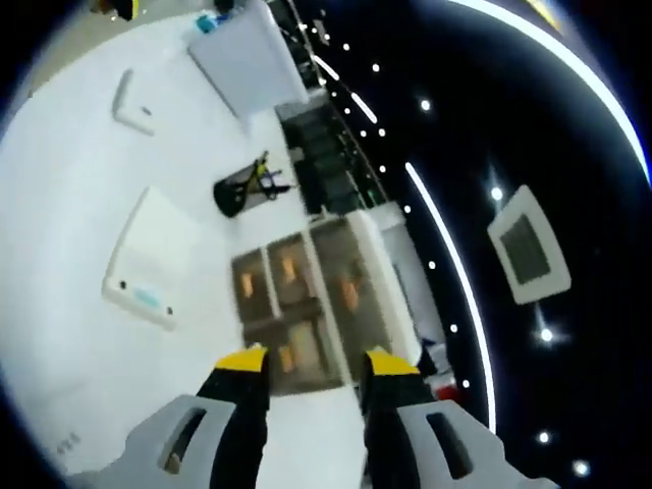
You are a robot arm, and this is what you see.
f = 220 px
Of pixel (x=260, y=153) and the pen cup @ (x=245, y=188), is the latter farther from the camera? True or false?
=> False.
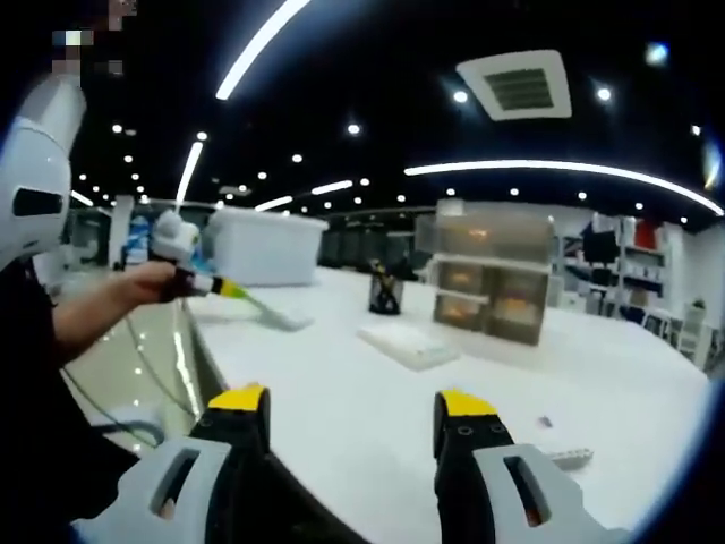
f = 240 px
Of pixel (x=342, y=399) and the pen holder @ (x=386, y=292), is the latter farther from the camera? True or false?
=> True.
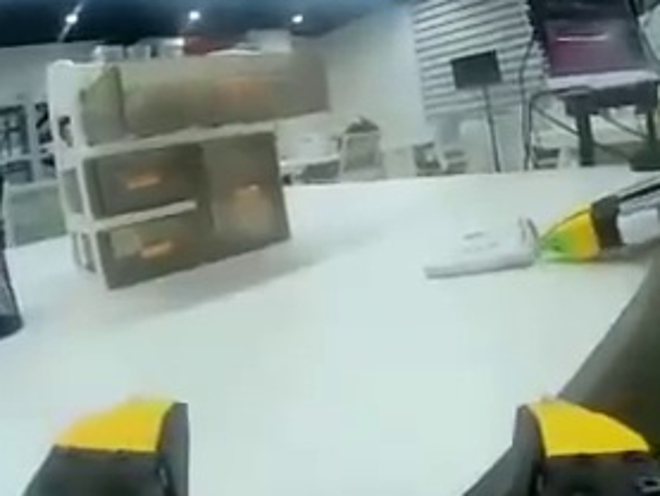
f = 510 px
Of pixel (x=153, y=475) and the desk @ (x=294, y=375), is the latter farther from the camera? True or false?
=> True.
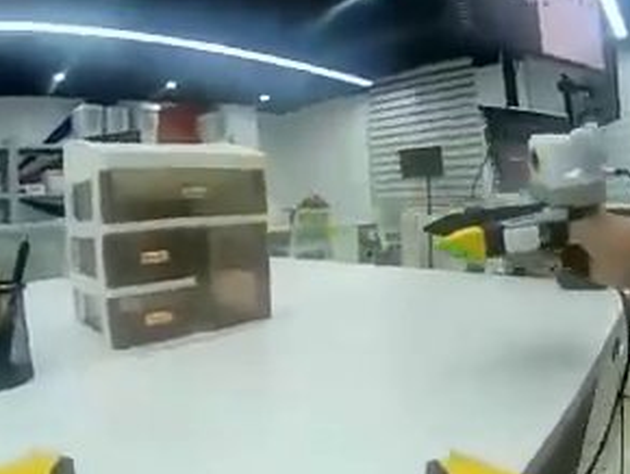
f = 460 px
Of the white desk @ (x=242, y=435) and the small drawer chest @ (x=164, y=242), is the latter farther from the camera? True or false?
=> True.
